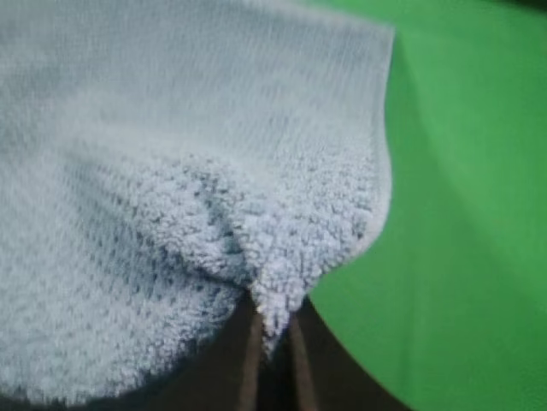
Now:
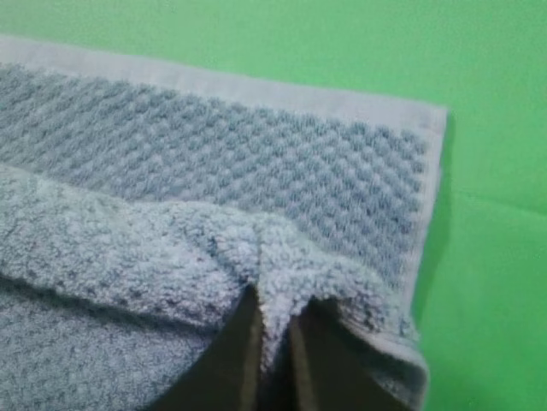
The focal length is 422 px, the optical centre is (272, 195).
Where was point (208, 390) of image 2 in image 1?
on the gripper
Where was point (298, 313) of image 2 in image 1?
on the gripper
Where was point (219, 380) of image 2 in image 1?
on the gripper
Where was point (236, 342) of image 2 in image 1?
on the gripper
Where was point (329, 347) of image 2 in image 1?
on the gripper
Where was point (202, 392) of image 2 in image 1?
on the gripper
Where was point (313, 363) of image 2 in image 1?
on the gripper
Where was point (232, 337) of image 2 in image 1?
on the gripper
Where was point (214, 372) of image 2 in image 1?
on the gripper
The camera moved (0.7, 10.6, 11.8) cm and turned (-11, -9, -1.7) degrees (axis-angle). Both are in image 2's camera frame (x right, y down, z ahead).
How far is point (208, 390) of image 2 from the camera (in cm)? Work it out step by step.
Match in image 1: it moves with the camera, so can't triangulate
Depth ≈ 7.1 cm
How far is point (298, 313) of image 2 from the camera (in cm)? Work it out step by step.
Match in image 1: it moves with the camera, so can't triangulate
Depth ≈ 10.2 cm
